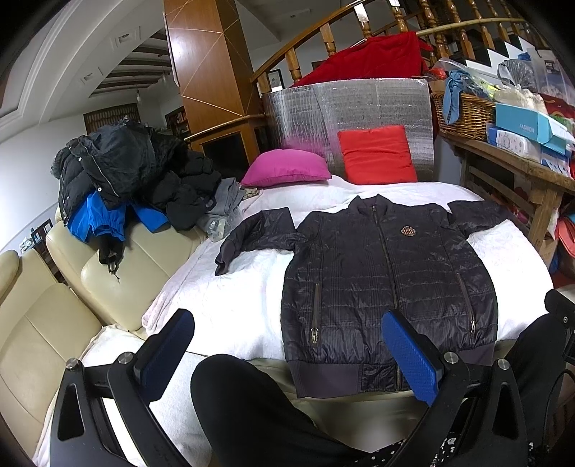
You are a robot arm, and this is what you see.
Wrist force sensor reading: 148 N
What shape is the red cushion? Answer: The red cushion is roughly square.
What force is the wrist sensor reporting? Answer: The wrist sensor is reporting 148 N.
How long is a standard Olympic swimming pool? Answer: 50 metres
Work out which of the white-covered bed at (234, 298) and the dark quilted zip jacket at (388, 283) is closer to the camera. Reply in plain English. Answer: The dark quilted zip jacket is the nearer one.
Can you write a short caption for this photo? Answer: A dark jacket is laid out flat in a cluttered room, with gripper fingers in the foreground.
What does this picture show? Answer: It shows a room seen from behind black gripper fingers, with clothing spread on a white cover, a pile of clothes on a cream seat, bright cushions, and a wooden bench holding boxes and a basket.
